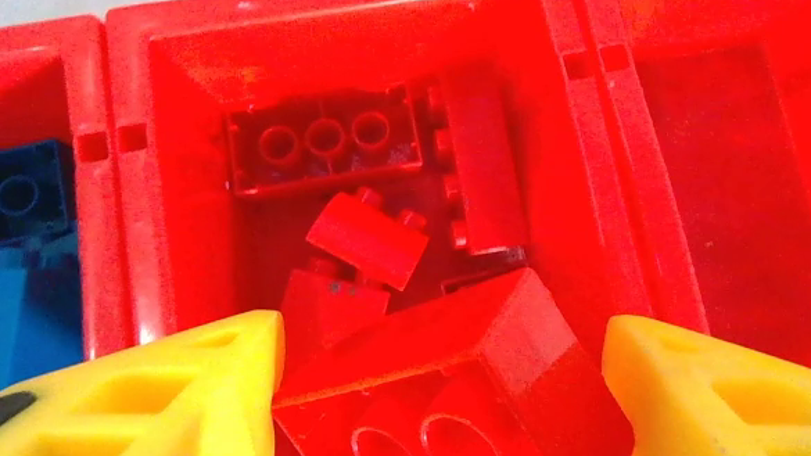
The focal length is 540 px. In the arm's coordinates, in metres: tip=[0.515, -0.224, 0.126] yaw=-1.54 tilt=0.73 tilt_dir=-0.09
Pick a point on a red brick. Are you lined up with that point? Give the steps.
Red brick: pixel (416, 426)
Going straight down, the gripper lands at: (447, 342)
Gap right in the image: about -0.004 m
Gap up in the image: about -0.013 m
Image right, in the arm's axes = (cos(yaw), sin(yaw)) = (cos(-1.54), sin(-1.54)) = (0.031, -1.000)
Image up, in the arm's axes = (-sin(yaw), cos(yaw)) = (1.000, 0.031)
Move = gap right * image right + gap up * image up = -0.004 * (0.031, -1.000) + (-0.013) * (1.000, 0.031) = (-0.013, 0.004) m
Goal = tip + move = (0.515, -0.224) + (-0.013, 0.004) = (0.502, -0.220) m
Length of the move = sqrt((-0.013)^2 + 0.004^2) = 0.014 m
Lined up (within 0.02 m)? 0.014 < 0.02, so yes
